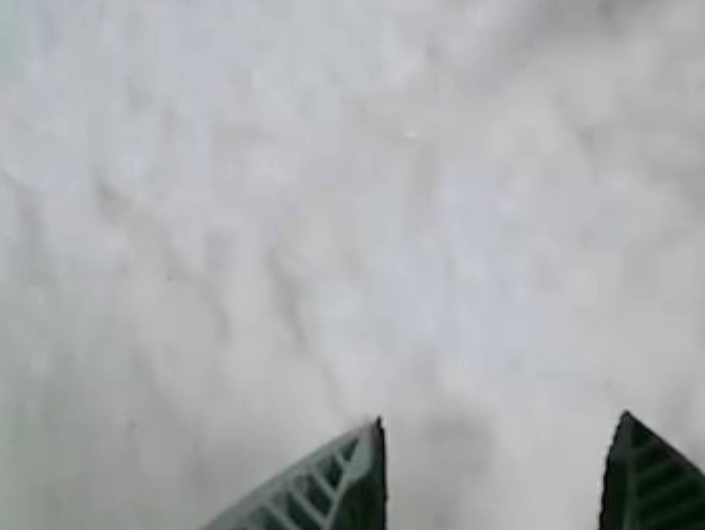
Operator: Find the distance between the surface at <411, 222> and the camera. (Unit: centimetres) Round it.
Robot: I'd estimate 18 cm.
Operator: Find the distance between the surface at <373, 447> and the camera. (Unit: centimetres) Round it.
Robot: I'd estimate 12 cm.
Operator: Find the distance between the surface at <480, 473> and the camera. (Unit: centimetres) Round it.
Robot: I'd estimate 16 cm.
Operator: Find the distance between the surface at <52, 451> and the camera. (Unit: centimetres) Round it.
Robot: I'd estimate 20 cm.
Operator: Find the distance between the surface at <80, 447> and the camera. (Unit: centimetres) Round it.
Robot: I'd estimate 19 cm.
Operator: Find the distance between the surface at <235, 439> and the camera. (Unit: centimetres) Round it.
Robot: I'd estimate 18 cm.
